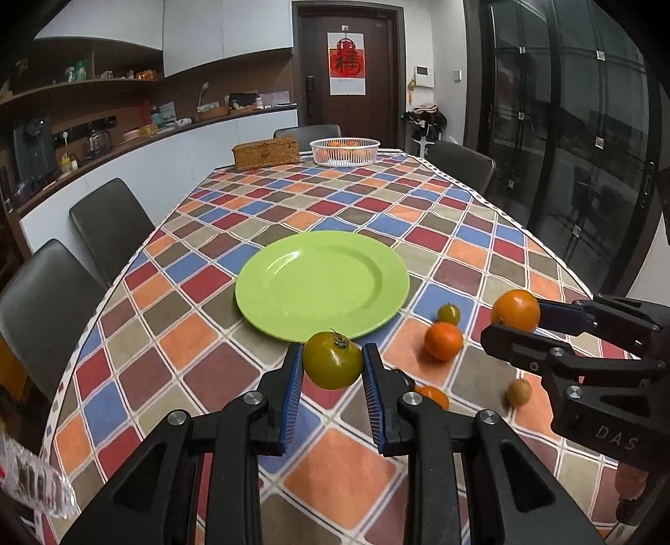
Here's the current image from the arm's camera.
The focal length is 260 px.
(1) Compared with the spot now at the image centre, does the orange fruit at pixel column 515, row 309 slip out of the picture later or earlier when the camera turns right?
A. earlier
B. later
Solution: B
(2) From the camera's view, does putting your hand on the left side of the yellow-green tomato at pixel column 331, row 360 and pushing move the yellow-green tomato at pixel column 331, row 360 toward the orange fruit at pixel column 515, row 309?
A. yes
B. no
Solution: A
